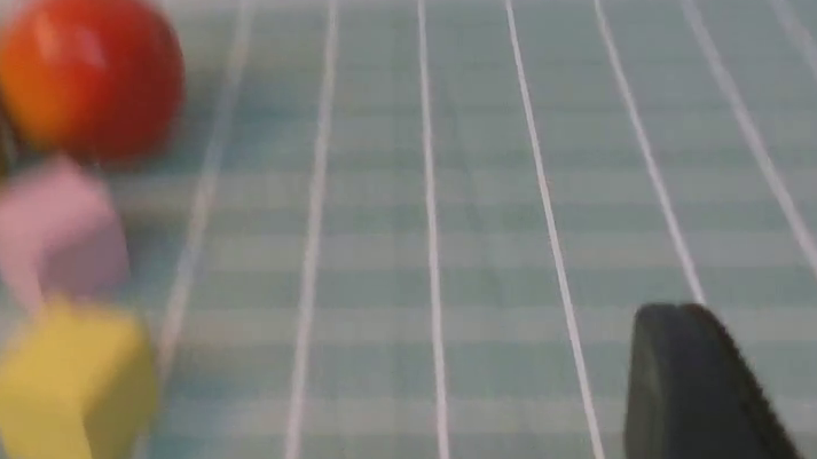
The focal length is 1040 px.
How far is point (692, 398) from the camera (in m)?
0.09
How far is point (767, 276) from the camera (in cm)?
39.1
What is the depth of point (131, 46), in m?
0.43
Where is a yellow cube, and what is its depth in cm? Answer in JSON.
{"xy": [70, 378], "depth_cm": 31.5}
